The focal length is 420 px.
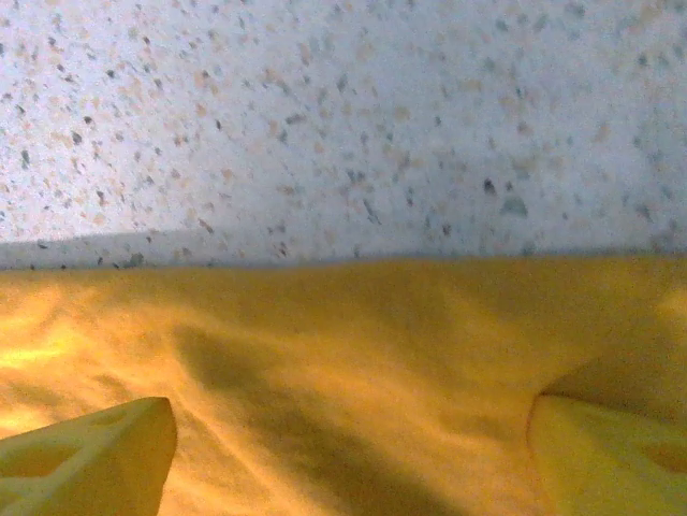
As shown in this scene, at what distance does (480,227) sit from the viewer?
0.093 m

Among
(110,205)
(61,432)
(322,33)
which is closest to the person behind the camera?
(61,432)

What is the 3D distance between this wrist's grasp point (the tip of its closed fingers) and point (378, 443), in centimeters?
1.5

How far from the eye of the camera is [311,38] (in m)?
0.097

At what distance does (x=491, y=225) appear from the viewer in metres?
0.093

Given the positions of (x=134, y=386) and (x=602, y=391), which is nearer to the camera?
(x=602, y=391)

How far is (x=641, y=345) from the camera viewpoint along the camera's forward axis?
0.085 metres

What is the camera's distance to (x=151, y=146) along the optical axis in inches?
4.39

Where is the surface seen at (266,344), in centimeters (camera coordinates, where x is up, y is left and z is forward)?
(-2.1, 2.0, 10.6)

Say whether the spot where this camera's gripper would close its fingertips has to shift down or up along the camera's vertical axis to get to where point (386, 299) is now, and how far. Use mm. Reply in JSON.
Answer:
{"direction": "up", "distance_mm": 26}

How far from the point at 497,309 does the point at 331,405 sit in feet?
0.152

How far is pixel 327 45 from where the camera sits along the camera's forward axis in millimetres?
96

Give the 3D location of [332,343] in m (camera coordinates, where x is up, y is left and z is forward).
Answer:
(-0.019, 0.003, 0.101)

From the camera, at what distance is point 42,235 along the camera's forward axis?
0.411 feet

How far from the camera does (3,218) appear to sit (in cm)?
12.8

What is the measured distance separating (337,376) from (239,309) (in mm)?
30

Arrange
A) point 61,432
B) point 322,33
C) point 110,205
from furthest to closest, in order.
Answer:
1. point 110,205
2. point 322,33
3. point 61,432

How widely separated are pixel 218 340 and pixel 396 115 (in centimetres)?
7.1

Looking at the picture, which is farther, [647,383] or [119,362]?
[119,362]

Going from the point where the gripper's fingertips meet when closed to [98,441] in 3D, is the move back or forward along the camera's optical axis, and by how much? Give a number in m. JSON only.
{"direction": "back", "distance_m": 0.022}

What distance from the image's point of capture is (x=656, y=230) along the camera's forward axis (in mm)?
85

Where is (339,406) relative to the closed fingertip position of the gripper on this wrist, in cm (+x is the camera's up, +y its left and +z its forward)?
(-0.1, 0.3, 1.0)

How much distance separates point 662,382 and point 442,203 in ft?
0.189

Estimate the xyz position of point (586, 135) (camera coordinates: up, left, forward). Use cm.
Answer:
(2.6, -5.0, 8.5)

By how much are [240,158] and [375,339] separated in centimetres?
5.6
